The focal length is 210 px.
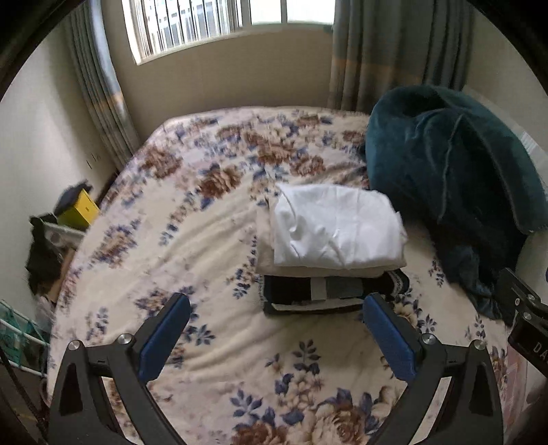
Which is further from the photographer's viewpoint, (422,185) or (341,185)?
(341,185)

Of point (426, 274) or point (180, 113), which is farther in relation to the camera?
point (180, 113)

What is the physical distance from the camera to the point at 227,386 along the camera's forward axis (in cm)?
32.8

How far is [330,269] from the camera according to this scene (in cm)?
31.2

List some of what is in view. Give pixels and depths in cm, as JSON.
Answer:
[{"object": "floral blanket", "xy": [212, 360], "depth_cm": 35.2}]

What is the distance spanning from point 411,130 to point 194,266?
74.3 cm

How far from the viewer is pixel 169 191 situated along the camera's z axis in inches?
24.86

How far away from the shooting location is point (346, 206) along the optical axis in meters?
0.344

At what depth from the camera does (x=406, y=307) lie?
40.4 centimetres

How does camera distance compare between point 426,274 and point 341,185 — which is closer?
point 426,274

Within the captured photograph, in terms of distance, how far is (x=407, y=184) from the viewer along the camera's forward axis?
457 mm

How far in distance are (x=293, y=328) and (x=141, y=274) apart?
399 mm

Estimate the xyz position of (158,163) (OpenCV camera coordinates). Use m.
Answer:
(-0.488, -0.293, 0.740)

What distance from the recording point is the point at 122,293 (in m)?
0.419

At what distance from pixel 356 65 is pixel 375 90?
0.185 metres

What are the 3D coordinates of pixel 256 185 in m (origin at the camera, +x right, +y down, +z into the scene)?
(-0.058, -0.147, 0.625)

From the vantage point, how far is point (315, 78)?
894 mm

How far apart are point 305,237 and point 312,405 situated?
0.337 m
